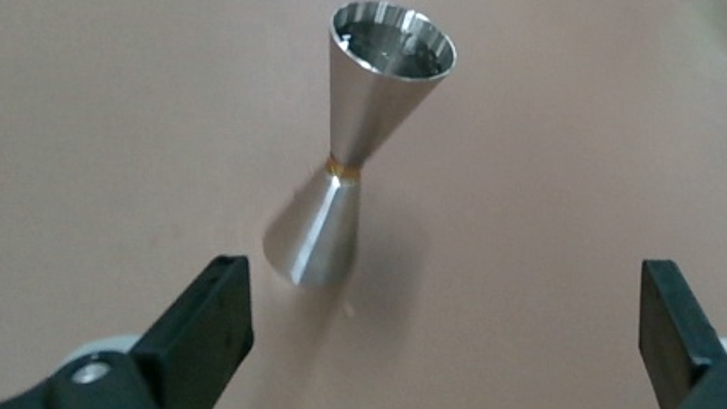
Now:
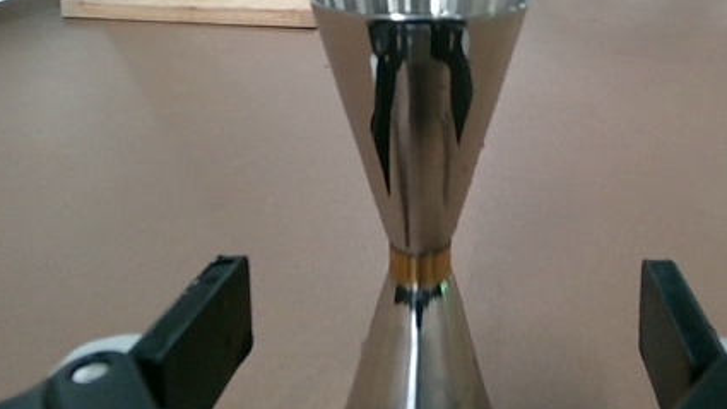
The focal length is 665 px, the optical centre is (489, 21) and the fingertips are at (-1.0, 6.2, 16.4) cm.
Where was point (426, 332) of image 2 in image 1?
[336, 203]
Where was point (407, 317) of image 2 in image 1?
[327, 189]
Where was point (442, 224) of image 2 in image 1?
[362, 153]
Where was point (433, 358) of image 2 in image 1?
[336, 218]
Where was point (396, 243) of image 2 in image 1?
[334, 155]
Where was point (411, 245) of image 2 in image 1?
[342, 159]
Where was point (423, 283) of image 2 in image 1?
[342, 179]
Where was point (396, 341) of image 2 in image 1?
[316, 198]
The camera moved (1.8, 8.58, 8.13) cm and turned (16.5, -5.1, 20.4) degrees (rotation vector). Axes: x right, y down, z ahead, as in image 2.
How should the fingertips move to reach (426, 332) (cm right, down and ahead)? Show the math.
Same point in image 1: (336, 203)
Lens distortion: small
Without the rotation = (336, 203) rotated by (-16.5, 5.1, -20.4) degrees = (498, 465)
Parallax in y = 465 − 332 = 133 px
Pixels from centre = 465 − 21 = 444 px
Depth = (focal length × move down − pixels from centre × move ahead) ÷ parallax = (665 × 8.58 − 444 × 8.13) ÷ 133 = (5705.7 − 3609.72) ÷ 133 = 2095.98 ÷ 133 = 15.8 cm
Right of the camera = (x − centre x) × depth ÷ focal length = (426 − 489) × 15.8 ÷ 665 = -1.5 cm
Down from the camera = (y − centre y) × depth ÷ focal length = (332 − 21) × 15.8 ÷ 665 = 7.4 cm
Offset = (right, down, depth) − fingertips = (-1.5, 7.4, 15.8) − (-1.0, 6.2, 16.4) = (-0.5, 1.2, -0.6) cm
Between the fingers? maybe
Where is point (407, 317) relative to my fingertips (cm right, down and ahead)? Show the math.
Same point in image 1: (327, 189)
Lens distortion: small
Without the rotation = (327, 189) rotated by (-16.5, 5.1, -20.4) degrees = (483, 451)
Parallax in y = 451 − 317 = 134 px
Pixels from centre = 451 − 21 = 430 px
Depth = (focal length × move down − pixels from centre × move ahead) ÷ parallax = (665 × 8.58 − 430 × 8.13) ÷ 134 = (5705.7 − 3495.9) ÷ 134 = 2209.8 ÷ 134 = 16.5 cm
Right of the camera = (x − centre x) × depth ÷ focal length = (407 − 489) × 16.5 ÷ 665 = -2.0 cm
Down from the camera = (y − centre y) × depth ÷ focal length = (317 − 21) × 16.5 ÷ 665 = 7.3 cm
Offset = (right, down, depth) − fingertips = (-2.0, 7.3, 16.5) − (-1.0, 6.2, 16.4) = (-1.0, 1.1, 0.1) cm
Between the fingers? maybe
